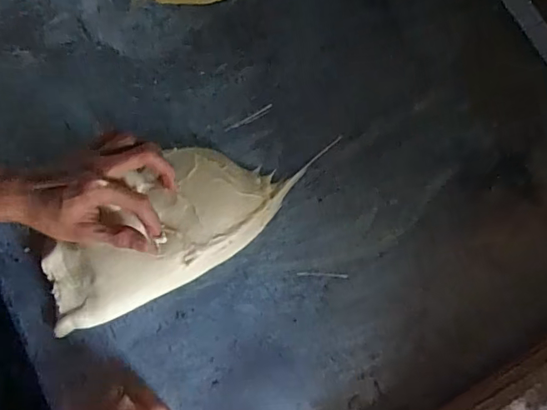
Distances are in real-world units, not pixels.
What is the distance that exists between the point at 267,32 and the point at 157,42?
0.122m

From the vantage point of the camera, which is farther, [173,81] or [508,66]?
[508,66]

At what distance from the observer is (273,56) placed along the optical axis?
0.529 m

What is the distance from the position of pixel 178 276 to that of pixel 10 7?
0.356 metres

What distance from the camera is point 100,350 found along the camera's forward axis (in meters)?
0.458

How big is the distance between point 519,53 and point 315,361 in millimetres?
422

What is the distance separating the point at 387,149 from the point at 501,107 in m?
0.145

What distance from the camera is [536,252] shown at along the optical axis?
53.9 centimetres

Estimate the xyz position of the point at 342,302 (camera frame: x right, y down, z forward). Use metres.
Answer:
(0.066, 0.095, 0.498)

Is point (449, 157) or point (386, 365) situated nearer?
point (386, 365)

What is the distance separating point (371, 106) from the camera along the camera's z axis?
541 millimetres

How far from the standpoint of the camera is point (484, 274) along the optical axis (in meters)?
0.528

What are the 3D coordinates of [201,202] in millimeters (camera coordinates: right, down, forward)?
(-69, -3, 462)

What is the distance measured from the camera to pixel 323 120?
53.3cm

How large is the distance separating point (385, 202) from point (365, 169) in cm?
3.9

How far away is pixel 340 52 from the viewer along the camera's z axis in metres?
0.544

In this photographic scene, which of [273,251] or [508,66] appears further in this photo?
[508,66]

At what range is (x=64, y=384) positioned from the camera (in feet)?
1.446

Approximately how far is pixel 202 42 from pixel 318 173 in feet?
0.625

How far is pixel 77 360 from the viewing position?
0.451 m

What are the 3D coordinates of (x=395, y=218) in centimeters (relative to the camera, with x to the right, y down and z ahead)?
(12.4, 1.3, 52.3)
